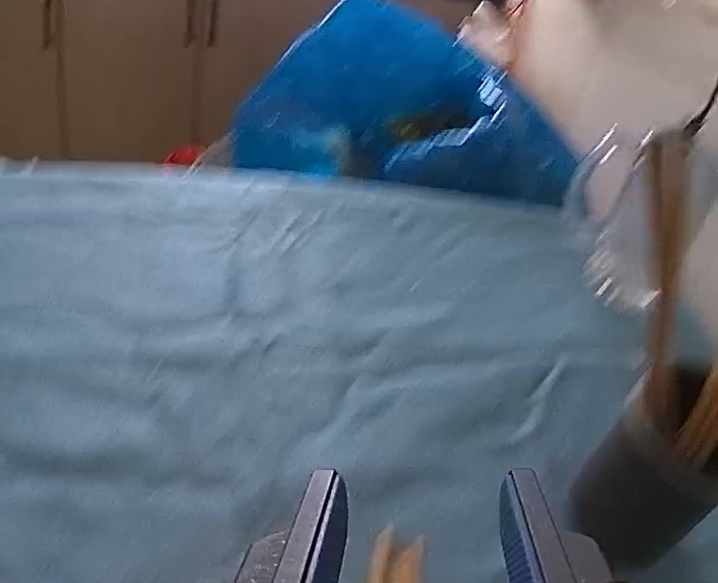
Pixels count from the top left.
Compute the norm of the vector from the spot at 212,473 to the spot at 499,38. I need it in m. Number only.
1.097
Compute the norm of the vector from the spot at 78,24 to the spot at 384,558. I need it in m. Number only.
1.410
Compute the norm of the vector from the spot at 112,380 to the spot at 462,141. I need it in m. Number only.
0.428
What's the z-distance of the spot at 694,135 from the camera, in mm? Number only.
646
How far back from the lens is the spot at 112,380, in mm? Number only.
337
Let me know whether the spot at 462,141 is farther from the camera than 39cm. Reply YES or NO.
YES.
